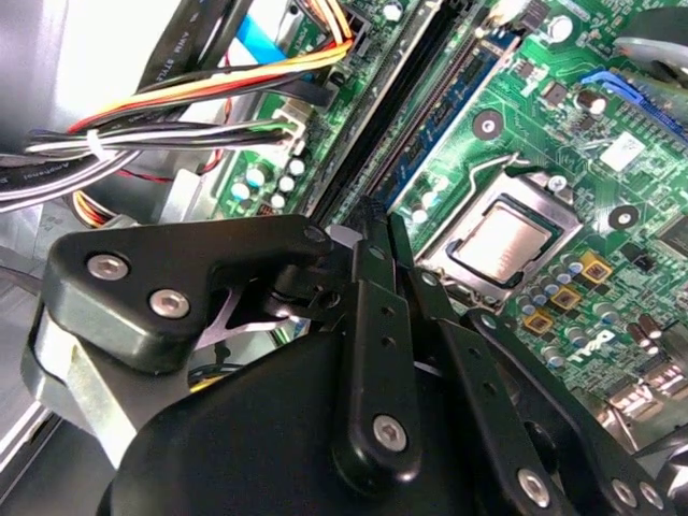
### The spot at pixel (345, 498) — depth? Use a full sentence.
The image puts the spot at pixel (345, 498) at a depth of 61 millimetres.

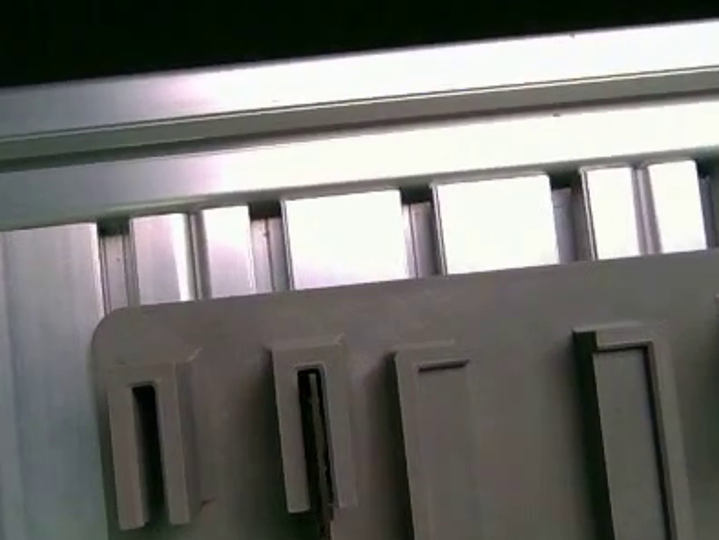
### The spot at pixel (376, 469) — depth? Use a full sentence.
The image puts the spot at pixel (376, 469) at a depth of 175 millimetres.

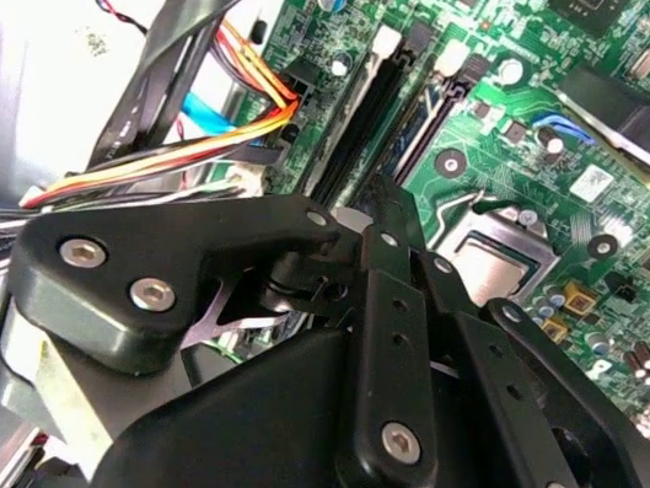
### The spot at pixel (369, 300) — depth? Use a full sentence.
The image puts the spot at pixel (369, 300) at a depth of 90 millimetres.

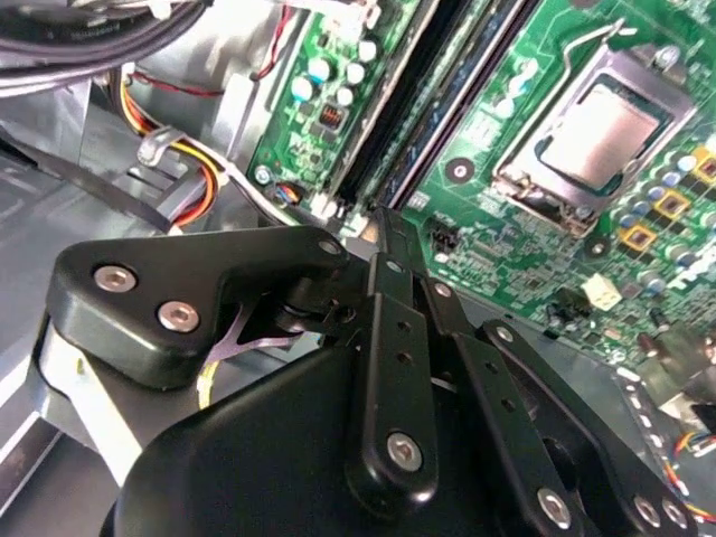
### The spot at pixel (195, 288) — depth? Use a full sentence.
The image puts the spot at pixel (195, 288) at a depth of 80 millimetres.

